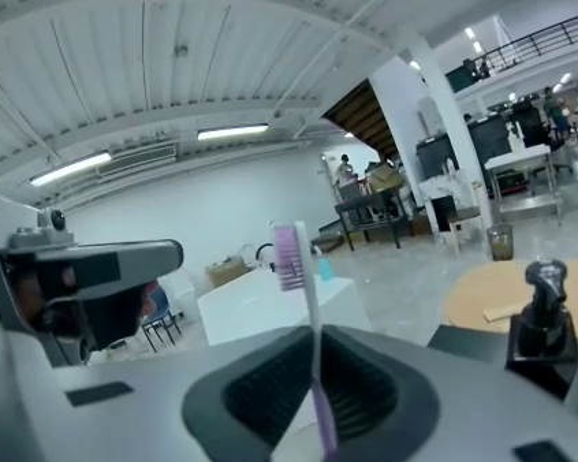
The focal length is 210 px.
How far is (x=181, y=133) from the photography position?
3073mm

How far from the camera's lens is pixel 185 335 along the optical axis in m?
2.67

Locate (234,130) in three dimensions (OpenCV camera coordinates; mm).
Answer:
(-857, -1501, 2933)

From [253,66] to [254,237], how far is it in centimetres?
308.7

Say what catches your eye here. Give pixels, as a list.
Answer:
- upright toothbrush (316, 328)

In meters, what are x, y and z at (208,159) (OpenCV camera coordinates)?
(-1.522, -1.311, 3.673)

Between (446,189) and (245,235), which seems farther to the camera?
(245,235)

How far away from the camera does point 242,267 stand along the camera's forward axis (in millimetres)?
3469

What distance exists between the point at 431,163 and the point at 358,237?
6.312ft

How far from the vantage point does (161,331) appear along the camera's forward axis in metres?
3.07

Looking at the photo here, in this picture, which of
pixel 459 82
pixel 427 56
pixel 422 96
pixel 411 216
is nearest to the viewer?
pixel 427 56

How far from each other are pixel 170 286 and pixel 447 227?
4.35m

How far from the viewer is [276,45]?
6.280ft

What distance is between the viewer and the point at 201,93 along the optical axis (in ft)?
7.71

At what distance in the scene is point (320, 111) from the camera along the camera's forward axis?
3482 millimetres

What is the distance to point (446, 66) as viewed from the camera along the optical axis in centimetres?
456.7

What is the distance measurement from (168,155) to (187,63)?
5.438ft

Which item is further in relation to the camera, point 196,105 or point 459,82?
point 459,82
